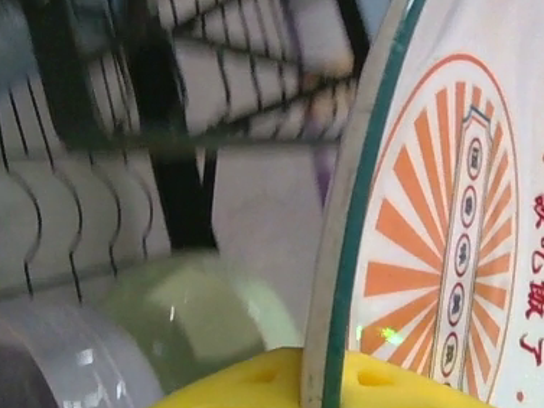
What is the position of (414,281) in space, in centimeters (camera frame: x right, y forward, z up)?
(3.5, 13.9, -1.9)

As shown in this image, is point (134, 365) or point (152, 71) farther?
point (152, 71)

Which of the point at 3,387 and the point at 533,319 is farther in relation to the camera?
the point at 3,387

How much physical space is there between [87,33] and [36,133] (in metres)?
0.282

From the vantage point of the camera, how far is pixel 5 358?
0.321m

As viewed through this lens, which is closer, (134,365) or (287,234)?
(134,365)

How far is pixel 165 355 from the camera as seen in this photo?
0.424 m

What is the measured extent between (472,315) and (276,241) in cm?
51.1

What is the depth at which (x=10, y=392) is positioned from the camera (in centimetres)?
32.8

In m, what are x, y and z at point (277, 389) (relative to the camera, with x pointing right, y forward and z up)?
(0.001, 0.077, -0.025)

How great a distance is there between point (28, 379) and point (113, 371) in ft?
0.328

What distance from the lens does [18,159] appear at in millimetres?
399

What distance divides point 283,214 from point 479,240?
54.1 cm

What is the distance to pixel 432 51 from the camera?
12.6 cm

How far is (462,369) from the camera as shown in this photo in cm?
17.1

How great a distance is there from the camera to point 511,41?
0.160m

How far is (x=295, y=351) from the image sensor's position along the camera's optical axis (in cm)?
9.0
